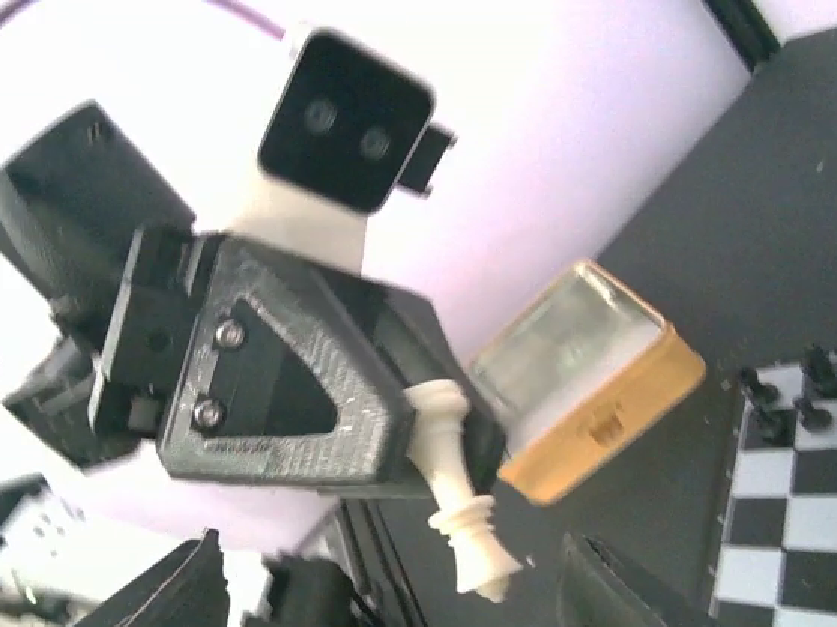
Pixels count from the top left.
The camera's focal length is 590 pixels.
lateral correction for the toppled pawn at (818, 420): Right.
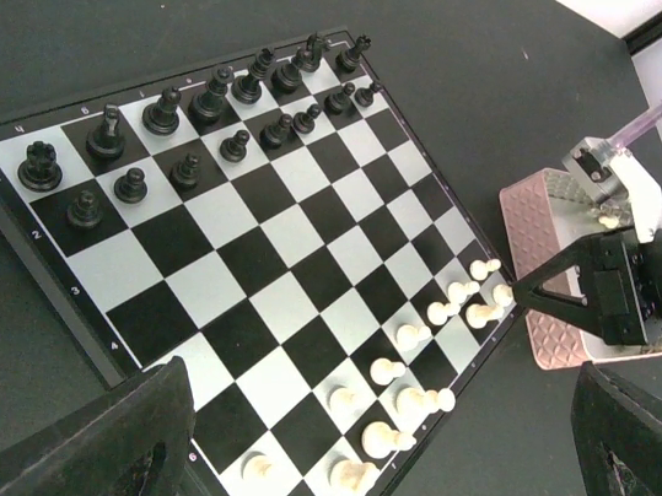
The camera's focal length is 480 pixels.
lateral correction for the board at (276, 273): Left.
